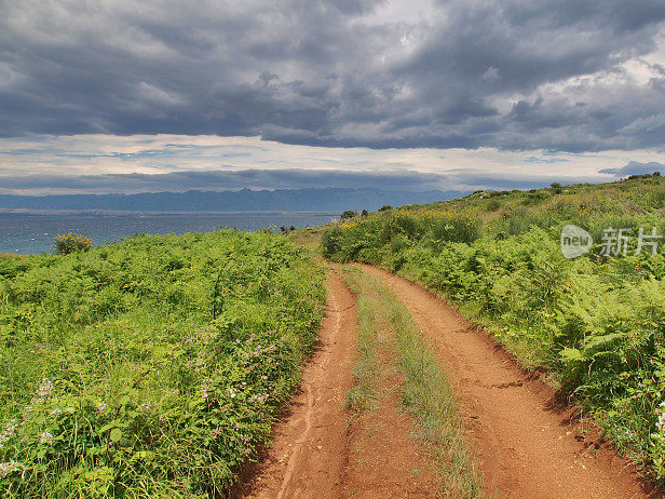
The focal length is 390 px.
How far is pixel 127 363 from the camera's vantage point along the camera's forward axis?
5138mm

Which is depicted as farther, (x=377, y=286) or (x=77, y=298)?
(x=377, y=286)

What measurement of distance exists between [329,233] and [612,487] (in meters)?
22.6

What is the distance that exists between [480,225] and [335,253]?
30.2 feet

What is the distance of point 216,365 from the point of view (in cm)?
564

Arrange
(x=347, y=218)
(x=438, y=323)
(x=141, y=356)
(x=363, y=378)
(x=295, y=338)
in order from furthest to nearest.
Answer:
1. (x=347, y=218)
2. (x=438, y=323)
3. (x=295, y=338)
4. (x=363, y=378)
5. (x=141, y=356)

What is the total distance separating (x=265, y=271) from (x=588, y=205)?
1842cm

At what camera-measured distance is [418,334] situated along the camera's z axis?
8.46 m

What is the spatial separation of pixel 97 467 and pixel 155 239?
13.8m

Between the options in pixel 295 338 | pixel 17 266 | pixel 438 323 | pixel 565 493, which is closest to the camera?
pixel 565 493

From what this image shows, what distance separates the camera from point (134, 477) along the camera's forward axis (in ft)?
12.4

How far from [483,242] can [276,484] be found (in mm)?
10661

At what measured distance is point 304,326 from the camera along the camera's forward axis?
8829 millimetres

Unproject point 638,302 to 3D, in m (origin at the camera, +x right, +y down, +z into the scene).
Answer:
(4.18, 0.74, 4.97)

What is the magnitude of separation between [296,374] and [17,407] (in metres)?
3.75

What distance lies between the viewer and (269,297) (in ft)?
28.8

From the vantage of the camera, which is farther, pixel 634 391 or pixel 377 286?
pixel 377 286

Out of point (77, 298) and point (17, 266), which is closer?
point (77, 298)

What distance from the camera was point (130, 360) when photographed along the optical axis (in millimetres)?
5465

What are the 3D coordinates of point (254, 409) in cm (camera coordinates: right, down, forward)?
(-103, 218, 548)

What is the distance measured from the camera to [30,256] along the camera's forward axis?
551 inches

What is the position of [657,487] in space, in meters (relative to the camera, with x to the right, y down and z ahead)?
(3.32, 2.42, 3.73)

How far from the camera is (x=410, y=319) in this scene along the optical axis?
9458mm
